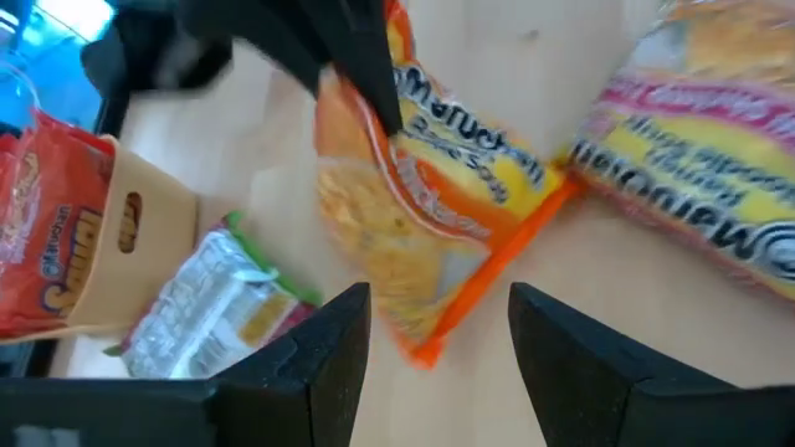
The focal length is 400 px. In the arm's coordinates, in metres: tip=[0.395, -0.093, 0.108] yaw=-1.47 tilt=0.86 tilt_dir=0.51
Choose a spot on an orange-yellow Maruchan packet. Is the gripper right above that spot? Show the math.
Orange-yellow Maruchan packet: at (440, 194)
Where the gripper would land: (516, 348)
Error right in the image ≈ -0.006 m
Error up in the image ≈ 0.046 m
Image right, in the arm's axes = (cos(yaw), sin(yaw)) = (cos(-1.47), sin(-1.47)) = (0.101, -0.995)
Image up, in the arm's axes = (-sin(yaw), cos(yaw)) = (0.995, 0.101)
Move = error right · image right + error up · image up = -0.006 · (0.101, -0.995) + 0.046 · (0.995, 0.101) = (0.045, 0.011) m
New position = tip + move = (0.395, -0.093) + (0.045, 0.011) = (0.440, -0.082) m
Distance to move = √(0.045² + 0.011²) = 0.046 m
Lined up (within 0.02 m)? 0.046 ≥ 0.02, so no
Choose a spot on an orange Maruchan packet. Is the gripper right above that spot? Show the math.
Orange Maruchan packet: at (54, 180)
Where the gripper would land: (516, 348)
Error right in the image ≈ -0.257 m
Error up in the image ≈ 0.103 m
Image right, in the arm's axes = (cos(yaw), sin(yaw)) = (cos(-1.47), sin(-1.47)) = (0.101, -0.995)
Image up, in the arm's axes = (-sin(yaw), cos(yaw)) = (0.995, 0.101)
Move = error right · image right + error up · image up = -0.257 · (0.101, -0.995) + 0.103 · (0.995, 0.101) = (0.077, 0.266) m
New position = tip + move = (0.395, -0.093) + (0.077, 0.266) = (0.472, 0.173) m
Distance to move = √(0.077² + 0.266²) = 0.277 m
Lined up (within 0.02 m)? 0.277 ≥ 0.02, so no
